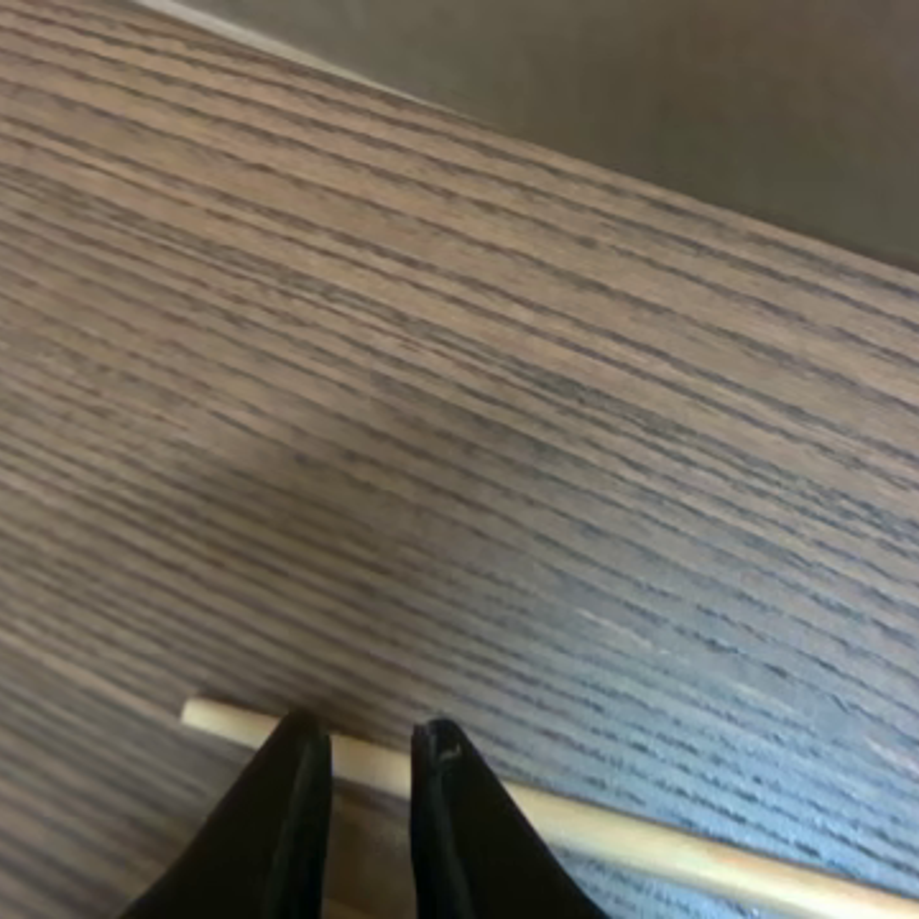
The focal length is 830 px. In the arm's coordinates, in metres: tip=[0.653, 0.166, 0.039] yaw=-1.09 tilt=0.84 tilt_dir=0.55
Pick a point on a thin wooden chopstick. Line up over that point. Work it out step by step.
Thin wooden chopstick: pixel (652, 856)
Spot straight below the gripper: (382, 763)
Gap right in the picture ~ 0.040 m
Gap up in the picture ~ -0.013 m
Picture right, in the arm's axes = (cos(yaw), sin(yaw)) = (cos(-1.09), sin(-1.09)) = (0.462, -0.887)
Picture up, in the arm's axes = (-sin(yaw), cos(yaw)) = (0.887, 0.462)
Move = gap right * picture right + gap up * picture up = 0.040 * (0.462, -0.887) + (-0.013) * (0.887, 0.462) = (0.007, -0.041) m
Goal = tip + move = (0.653, 0.166) + (0.007, -0.041) = (0.660, 0.125) m
Length of the move = sqrt(0.007**2 + (-0.041)**2) = 0.042 m
Lined up to begin with (within 0.02 m)? 0.042 >= 0.02, so no
